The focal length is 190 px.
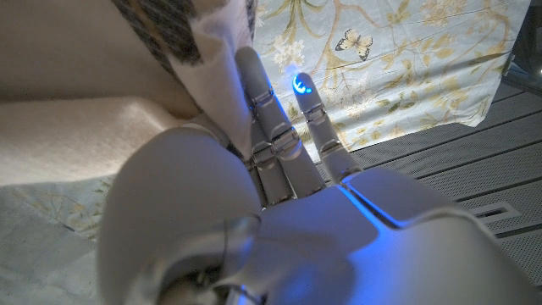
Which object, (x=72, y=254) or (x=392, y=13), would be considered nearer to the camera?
(x=392, y=13)

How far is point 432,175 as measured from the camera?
118.3 cm

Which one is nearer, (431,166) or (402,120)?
(402,120)

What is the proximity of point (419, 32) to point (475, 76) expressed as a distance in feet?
0.711

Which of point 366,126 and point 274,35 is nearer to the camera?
point 274,35

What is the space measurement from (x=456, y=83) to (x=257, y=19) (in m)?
0.541

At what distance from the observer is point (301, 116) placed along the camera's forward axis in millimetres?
538

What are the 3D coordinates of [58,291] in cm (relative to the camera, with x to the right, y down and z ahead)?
(-81.5, 48.1, 73.8)

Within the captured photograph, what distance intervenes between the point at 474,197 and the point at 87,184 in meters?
1.818

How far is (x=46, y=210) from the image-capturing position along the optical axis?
0.735 metres

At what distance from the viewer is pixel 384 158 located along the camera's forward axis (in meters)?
1.345

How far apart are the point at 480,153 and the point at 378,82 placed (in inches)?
47.82

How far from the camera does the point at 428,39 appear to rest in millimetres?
442

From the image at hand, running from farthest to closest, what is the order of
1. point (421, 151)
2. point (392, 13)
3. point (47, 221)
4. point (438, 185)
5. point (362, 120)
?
point (421, 151) → point (438, 185) → point (47, 221) → point (362, 120) → point (392, 13)

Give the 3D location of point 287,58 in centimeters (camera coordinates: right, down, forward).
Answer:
(4.9, -21.6, 45.2)

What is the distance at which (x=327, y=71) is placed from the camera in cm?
47.4

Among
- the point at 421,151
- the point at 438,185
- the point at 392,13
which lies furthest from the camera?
the point at 421,151

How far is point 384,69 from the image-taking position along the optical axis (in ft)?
1.569

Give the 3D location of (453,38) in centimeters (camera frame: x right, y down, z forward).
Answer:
(43.7, -25.5, 44.3)

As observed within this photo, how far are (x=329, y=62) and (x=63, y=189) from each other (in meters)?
0.951

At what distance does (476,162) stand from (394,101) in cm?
110.2

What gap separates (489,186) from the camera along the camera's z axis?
1.041 metres

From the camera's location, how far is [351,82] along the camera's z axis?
19.42 inches
